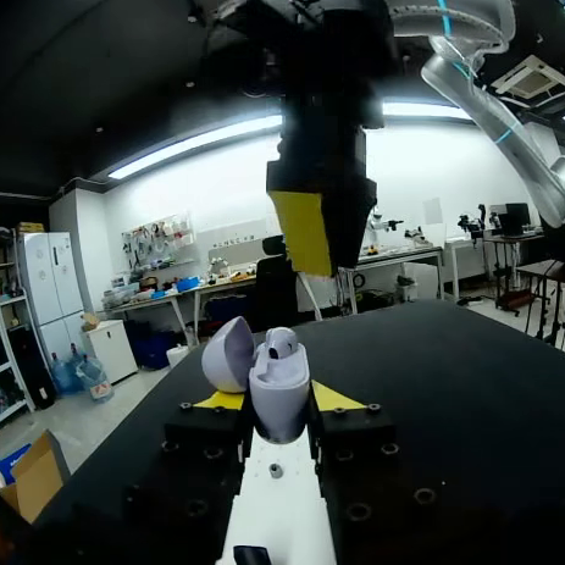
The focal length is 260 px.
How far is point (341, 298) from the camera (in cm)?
283.3
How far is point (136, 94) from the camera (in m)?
2.079
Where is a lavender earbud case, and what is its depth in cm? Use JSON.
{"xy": [278, 388], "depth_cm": 9.2}
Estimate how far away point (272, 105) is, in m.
2.440
